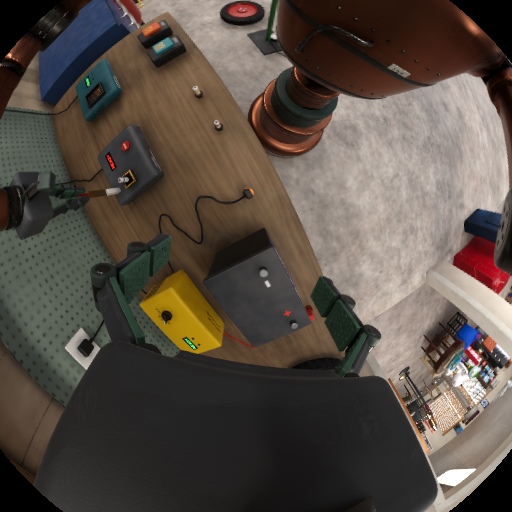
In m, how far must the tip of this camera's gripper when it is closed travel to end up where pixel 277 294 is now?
0.279

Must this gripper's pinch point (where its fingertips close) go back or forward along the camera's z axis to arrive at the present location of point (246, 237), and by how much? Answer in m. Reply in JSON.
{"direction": "forward", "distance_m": 0.389}

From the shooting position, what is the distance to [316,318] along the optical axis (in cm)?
70.9

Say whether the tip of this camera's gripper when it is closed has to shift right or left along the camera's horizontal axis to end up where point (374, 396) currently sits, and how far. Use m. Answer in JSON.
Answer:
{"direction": "right", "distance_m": 0.045}

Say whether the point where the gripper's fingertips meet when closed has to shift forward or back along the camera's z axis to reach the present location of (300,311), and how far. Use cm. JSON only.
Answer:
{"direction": "forward", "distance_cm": 28.5}

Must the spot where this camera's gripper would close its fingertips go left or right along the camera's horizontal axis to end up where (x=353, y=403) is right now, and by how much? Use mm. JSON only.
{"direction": "right", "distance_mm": 36}

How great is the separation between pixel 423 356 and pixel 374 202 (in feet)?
12.250

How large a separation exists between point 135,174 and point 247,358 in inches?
32.37

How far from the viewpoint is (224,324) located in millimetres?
697

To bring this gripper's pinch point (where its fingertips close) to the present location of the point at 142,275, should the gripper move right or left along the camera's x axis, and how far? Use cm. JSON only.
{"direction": "left", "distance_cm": 6.6}

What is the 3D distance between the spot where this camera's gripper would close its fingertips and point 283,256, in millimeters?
445

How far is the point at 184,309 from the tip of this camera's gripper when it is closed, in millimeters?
416

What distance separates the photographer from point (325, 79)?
306 millimetres

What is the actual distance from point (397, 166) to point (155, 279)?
198.4 cm

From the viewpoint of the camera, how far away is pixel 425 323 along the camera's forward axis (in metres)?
2.110

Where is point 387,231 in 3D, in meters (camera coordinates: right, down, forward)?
(1.238, -0.231, 1.518)

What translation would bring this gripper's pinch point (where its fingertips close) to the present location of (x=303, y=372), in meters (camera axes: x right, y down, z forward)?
(0.025, 0.026, -0.117)

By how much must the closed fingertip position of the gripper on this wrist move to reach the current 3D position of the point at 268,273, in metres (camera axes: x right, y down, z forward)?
(0.036, 0.026, 0.241)

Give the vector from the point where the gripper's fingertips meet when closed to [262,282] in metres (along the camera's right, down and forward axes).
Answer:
(0.024, 0.046, 0.249)

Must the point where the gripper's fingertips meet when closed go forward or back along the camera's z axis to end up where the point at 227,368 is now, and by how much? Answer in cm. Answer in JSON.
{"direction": "back", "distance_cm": 12.3}
